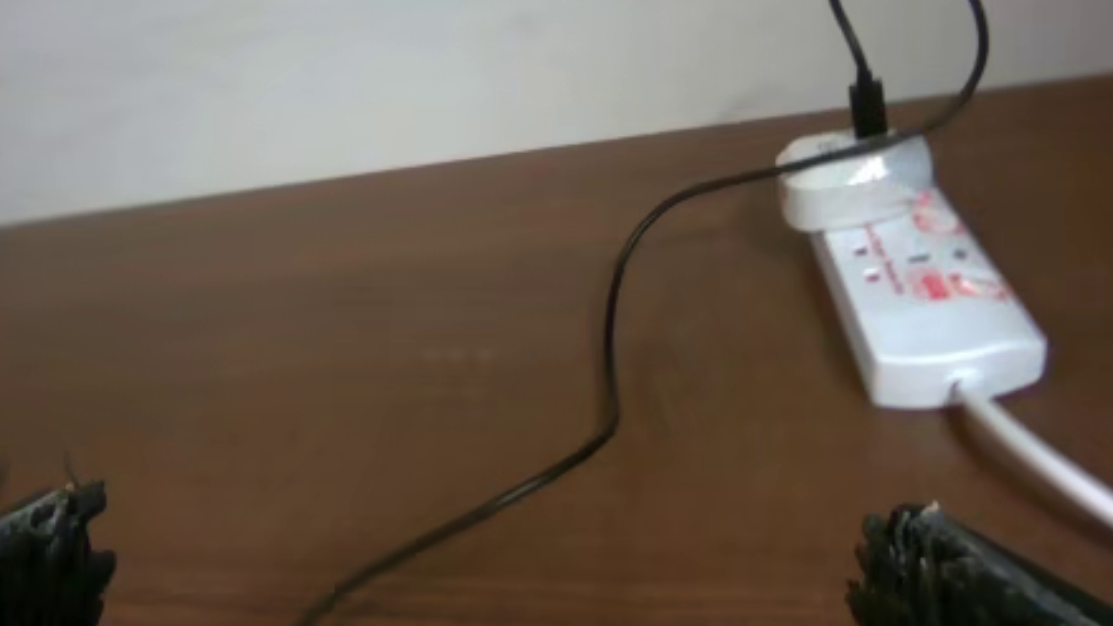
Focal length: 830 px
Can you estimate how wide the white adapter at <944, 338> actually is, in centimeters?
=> Just about 7.1cm.
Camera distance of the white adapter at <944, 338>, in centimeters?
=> About 32.5cm.
